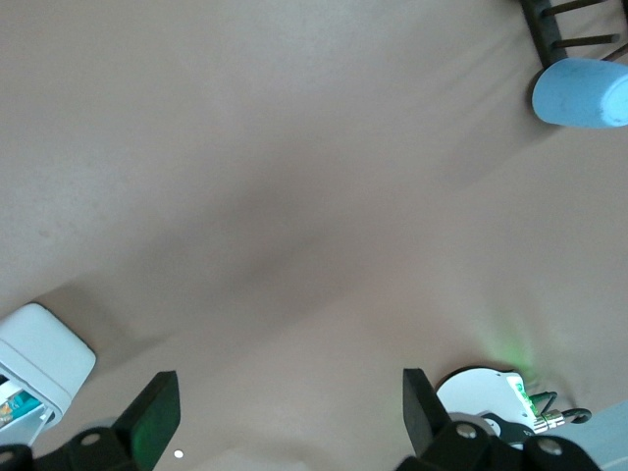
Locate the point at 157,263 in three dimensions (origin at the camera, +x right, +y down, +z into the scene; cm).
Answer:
(-24.0, 4.0, 57.2)

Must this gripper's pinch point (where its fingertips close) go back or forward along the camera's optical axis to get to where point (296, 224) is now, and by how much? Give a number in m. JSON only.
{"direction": "forward", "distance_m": 0.399}

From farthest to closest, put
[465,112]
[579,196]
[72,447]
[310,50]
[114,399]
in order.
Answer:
[114,399], [579,196], [465,112], [310,50], [72,447]

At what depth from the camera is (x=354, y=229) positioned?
57.2cm

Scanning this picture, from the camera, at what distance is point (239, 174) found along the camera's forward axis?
0.530 m

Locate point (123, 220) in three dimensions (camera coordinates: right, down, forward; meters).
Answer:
(-0.279, -0.024, 0.544)

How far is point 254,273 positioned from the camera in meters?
0.588

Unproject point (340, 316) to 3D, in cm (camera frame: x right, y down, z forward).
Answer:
(4.0, 13.1, 62.5)

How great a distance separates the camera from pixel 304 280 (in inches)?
23.52

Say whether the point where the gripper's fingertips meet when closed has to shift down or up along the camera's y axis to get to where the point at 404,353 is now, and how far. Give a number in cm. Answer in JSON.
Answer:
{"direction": "down", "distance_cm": 14.4}

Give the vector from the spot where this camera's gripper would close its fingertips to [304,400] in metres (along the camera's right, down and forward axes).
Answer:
(-0.011, 0.237, 0.522)

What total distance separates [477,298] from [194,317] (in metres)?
0.465

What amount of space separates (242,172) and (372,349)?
1.211ft

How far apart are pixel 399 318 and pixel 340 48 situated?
1.380 feet

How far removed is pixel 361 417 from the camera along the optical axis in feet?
2.332

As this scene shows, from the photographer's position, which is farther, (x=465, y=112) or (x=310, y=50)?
(x=465, y=112)

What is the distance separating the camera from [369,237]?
57.8 cm

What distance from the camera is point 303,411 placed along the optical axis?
0.695m

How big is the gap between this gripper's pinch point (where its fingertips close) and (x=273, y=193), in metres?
0.403

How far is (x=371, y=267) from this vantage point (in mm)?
596

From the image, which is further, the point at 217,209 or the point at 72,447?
the point at 217,209

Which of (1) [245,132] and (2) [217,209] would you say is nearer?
(1) [245,132]

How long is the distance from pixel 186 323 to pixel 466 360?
1.615ft

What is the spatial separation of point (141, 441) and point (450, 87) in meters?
0.523

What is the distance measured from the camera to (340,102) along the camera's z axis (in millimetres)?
505

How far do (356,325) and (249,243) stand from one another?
225mm

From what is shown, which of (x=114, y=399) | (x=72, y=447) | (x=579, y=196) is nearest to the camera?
(x=72, y=447)
